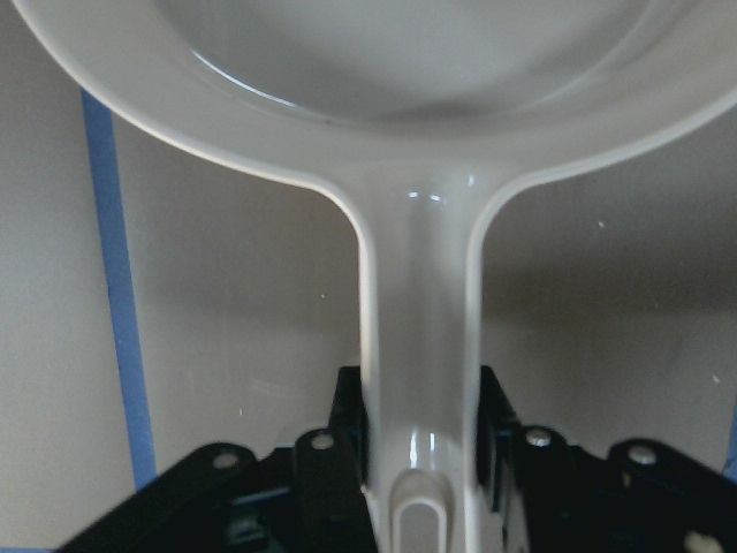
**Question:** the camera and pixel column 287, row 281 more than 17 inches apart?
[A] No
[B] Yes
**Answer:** A

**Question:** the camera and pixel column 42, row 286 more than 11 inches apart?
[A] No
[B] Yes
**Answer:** A

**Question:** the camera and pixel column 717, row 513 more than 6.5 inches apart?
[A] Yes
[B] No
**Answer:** B

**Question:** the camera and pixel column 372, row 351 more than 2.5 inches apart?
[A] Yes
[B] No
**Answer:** A

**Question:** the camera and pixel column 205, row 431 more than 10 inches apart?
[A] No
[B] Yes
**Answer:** A

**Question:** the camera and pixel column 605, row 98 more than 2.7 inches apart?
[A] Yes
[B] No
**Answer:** A

